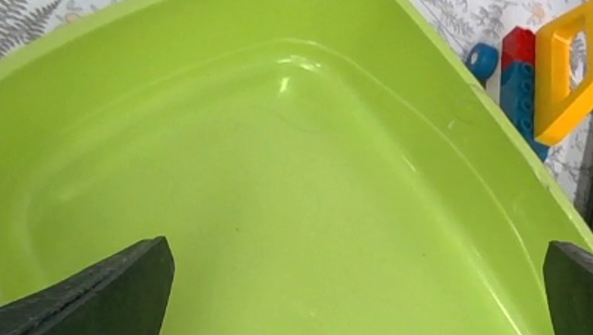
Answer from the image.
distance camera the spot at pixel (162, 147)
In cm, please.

The spot at pixel (162, 147) sits about 38.4 cm away.

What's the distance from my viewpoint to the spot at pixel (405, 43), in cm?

Depth: 39.4 cm.

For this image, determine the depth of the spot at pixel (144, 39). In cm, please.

34.4 cm, roughly.

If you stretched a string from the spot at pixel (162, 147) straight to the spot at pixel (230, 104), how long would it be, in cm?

approx 5.3 cm

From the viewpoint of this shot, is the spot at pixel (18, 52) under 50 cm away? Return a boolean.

true

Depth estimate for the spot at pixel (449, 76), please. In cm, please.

38.3 cm from the camera.

